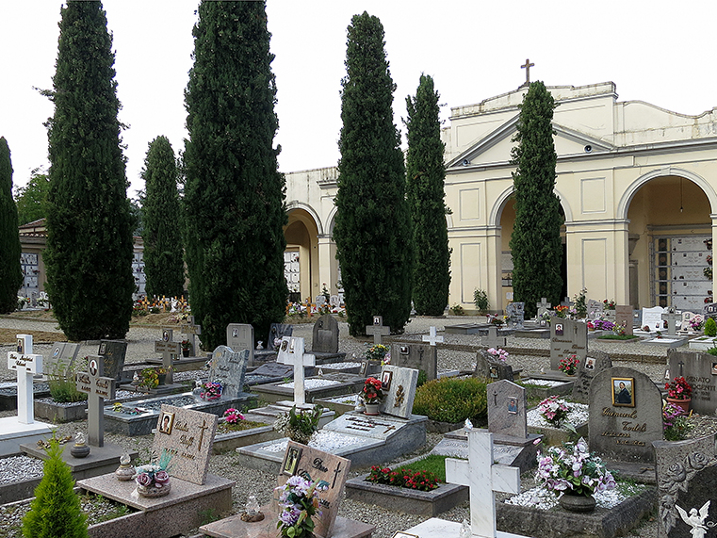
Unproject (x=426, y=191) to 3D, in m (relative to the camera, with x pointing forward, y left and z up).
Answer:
(22.34, -2.31, 2.63)

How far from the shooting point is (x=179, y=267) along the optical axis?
87.6ft

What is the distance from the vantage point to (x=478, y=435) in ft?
11.9

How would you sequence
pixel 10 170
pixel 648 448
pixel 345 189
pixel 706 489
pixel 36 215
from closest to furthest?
pixel 706 489
pixel 648 448
pixel 345 189
pixel 10 170
pixel 36 215

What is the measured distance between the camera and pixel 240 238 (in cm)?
1331

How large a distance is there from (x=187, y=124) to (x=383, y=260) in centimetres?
562

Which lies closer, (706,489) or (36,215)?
(706,489)

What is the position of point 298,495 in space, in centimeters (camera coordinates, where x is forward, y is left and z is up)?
(362, 33, -124)

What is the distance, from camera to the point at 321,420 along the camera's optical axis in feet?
24.5

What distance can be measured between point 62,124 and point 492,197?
14.6 m

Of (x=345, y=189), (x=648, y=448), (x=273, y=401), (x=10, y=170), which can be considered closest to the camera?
(x=648, y=448)

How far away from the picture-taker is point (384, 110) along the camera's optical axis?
1633 cm

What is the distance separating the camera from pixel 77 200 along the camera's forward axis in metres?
15.0

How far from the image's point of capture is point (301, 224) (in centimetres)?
3189

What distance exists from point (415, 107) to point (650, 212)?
9.72m

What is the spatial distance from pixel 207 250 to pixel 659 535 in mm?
11005

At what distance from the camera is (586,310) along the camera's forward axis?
19.8 m

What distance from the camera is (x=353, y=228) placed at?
53.6 ft

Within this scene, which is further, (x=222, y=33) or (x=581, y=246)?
(x=581, y=246)

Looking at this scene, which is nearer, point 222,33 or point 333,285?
point 222,33

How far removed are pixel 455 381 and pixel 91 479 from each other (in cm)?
435

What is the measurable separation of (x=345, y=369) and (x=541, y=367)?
3.53 m

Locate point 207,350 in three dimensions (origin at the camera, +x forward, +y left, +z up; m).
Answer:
(13.61, 3.08, -1.68)
